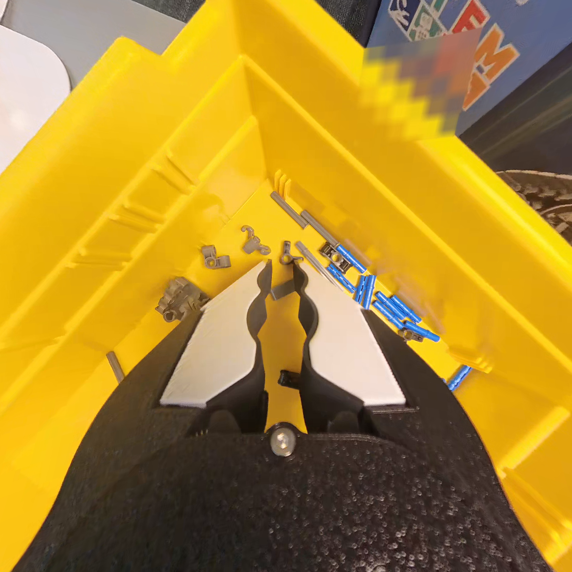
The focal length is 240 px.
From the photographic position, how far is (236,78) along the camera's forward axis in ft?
0.277

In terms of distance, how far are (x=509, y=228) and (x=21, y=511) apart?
0.953 ft

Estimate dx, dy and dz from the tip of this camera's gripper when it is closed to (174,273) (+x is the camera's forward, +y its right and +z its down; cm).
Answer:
(-0.2, -7.0, 0.7)

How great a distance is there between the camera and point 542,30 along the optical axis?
6.1 centimetres

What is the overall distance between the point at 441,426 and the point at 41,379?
0.175 metres

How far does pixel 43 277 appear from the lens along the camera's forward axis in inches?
3.28

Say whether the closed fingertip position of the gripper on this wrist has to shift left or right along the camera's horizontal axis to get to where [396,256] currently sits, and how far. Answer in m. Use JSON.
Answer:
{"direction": "right", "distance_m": 0.052}

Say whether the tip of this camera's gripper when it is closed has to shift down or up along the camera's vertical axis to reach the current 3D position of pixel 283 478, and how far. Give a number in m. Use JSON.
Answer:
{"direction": "down", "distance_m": 0.051}

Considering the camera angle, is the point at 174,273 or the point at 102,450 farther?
the point at 174,273

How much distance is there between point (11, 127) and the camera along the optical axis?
0.155m

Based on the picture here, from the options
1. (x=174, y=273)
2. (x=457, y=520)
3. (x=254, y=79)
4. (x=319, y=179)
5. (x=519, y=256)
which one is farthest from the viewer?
(x=174, y=273)

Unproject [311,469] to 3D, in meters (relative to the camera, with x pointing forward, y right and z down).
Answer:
(0.047, 0.005, 0.036)

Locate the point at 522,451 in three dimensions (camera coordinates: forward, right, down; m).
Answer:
(0.110, 0.109, 0.076)

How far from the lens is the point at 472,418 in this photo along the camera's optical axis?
0.452 ft

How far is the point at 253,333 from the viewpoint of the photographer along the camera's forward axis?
0.084 metres

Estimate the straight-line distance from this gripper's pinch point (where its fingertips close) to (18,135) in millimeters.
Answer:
192

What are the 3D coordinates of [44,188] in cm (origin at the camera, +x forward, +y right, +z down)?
(6.4, -6.4, -2.6)

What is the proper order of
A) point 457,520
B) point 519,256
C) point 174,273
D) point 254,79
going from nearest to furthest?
point 457,520
point 519,256
point 254,79
point 174,273

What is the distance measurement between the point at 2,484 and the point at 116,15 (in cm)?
31.2

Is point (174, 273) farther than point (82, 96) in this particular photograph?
Yes

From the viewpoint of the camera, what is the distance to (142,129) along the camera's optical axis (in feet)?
0.239

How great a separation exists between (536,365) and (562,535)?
0.059m

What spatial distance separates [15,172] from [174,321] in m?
0.113

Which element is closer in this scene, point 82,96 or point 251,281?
point 82,96

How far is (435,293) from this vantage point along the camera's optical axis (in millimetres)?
115

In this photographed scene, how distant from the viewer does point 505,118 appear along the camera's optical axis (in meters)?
0.081

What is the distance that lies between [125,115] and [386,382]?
10.5 cm
